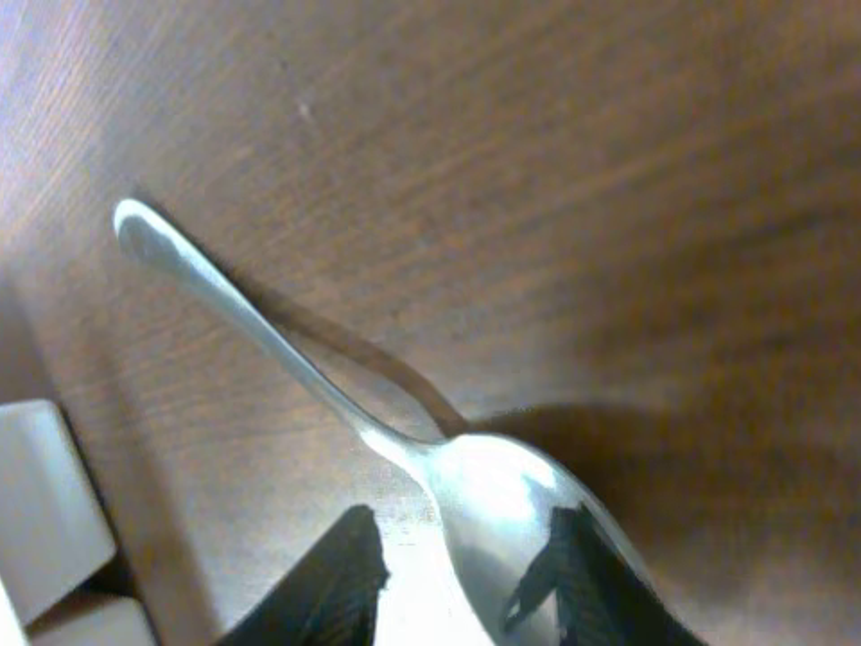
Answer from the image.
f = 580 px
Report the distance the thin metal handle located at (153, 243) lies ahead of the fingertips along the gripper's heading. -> 9.3 cm
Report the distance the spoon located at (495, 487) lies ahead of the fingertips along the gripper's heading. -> 1.3 cm
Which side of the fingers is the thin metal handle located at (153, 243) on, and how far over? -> Left 9.0 cm
